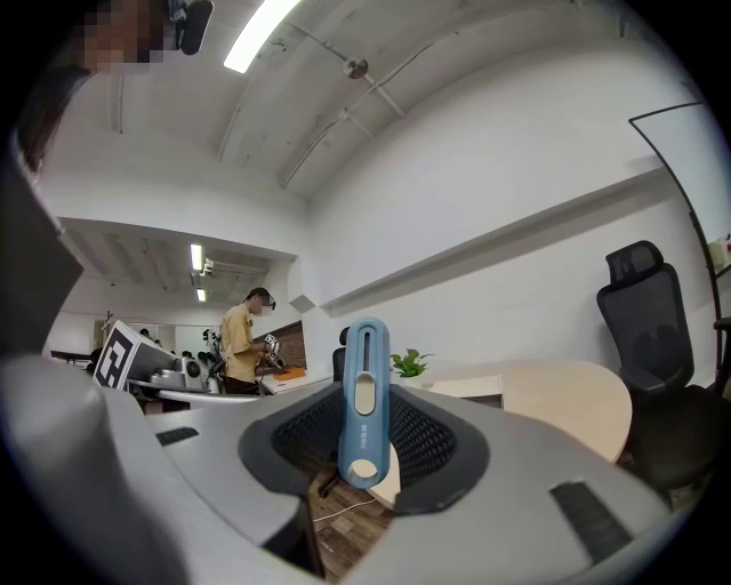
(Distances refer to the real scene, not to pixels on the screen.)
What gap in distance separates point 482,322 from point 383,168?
1.568 meters

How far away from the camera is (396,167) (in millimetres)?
1321

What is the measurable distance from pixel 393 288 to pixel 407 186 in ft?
2.784

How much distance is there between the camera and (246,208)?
5.308 ft

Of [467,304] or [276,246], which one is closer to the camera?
[467,304]

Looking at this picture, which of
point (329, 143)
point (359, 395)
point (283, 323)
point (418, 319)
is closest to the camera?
point (359, 395)

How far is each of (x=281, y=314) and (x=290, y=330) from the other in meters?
0.328

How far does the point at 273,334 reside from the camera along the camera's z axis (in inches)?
129.68

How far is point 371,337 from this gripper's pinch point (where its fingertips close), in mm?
27

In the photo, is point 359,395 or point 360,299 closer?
point 359,395

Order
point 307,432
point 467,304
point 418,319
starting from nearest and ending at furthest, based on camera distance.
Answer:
point 307,432 < point 467,304 < point 418,319

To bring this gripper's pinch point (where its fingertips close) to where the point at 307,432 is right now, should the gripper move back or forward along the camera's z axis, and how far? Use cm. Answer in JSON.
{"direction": "back", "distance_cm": 3.9}

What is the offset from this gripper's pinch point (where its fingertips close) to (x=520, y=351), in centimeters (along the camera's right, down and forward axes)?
(90.5, 27.9, 66.7)

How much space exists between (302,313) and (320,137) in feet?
6.883

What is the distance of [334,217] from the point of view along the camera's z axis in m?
1.879

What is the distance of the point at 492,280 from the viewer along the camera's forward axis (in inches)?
36.44

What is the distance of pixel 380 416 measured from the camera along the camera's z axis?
0.094 metres

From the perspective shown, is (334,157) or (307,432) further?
(334,157)

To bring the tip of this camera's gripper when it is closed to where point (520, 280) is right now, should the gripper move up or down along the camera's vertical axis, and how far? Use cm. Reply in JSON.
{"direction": "up", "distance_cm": 13.4}

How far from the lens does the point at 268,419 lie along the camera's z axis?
0.183ft

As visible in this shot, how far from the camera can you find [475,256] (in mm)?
1007

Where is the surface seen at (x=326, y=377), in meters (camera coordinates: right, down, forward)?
(-0.365, 0.773, 1.486)

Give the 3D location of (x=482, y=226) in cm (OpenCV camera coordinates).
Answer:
(68.4, -39.4, 85.6)

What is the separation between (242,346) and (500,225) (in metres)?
1.888

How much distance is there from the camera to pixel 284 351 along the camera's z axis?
303.8cm

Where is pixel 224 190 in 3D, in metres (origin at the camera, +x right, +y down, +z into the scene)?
(-1.591, -1.175, 1.443)

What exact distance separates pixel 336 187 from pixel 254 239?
1.156 m
